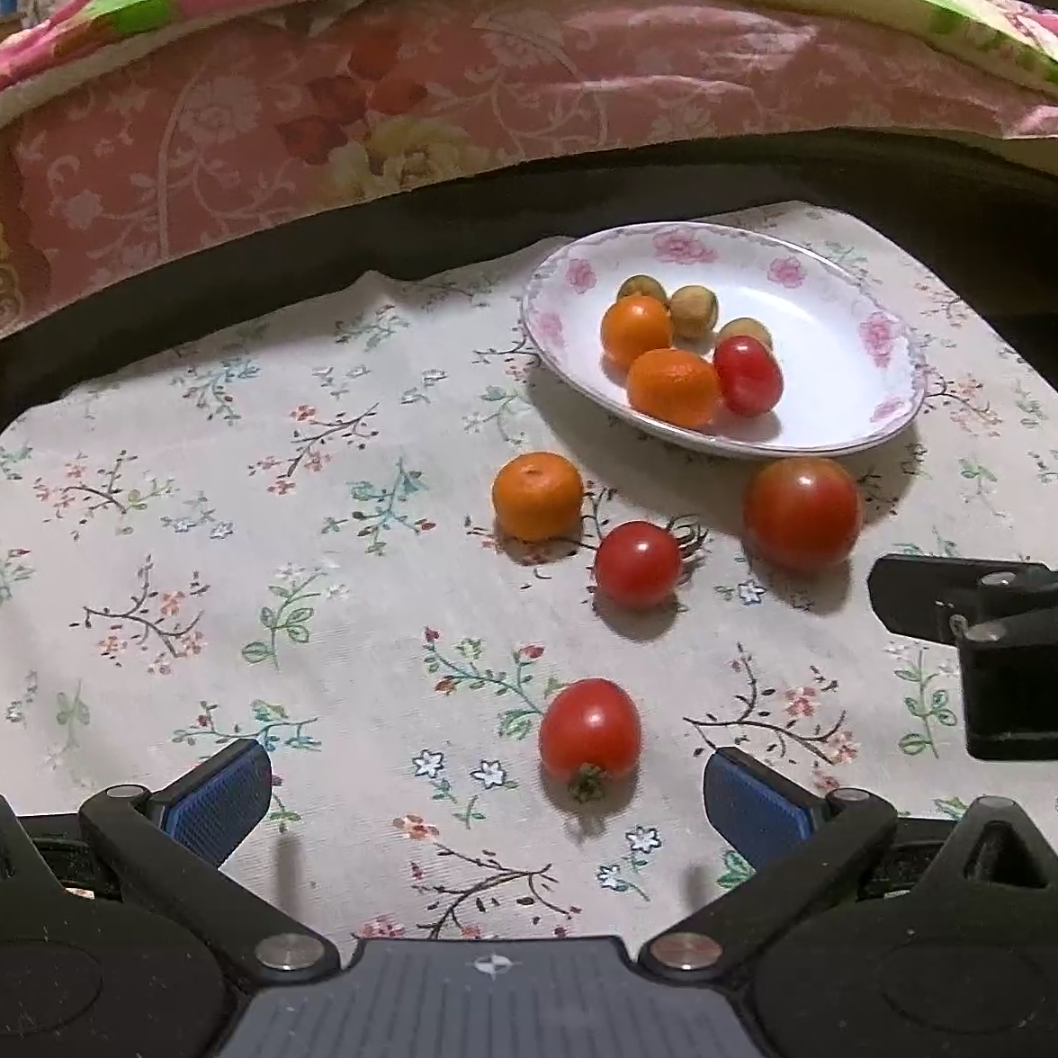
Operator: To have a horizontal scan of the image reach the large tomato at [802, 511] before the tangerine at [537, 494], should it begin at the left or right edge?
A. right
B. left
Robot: A
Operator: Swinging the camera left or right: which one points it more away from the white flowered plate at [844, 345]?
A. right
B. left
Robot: B
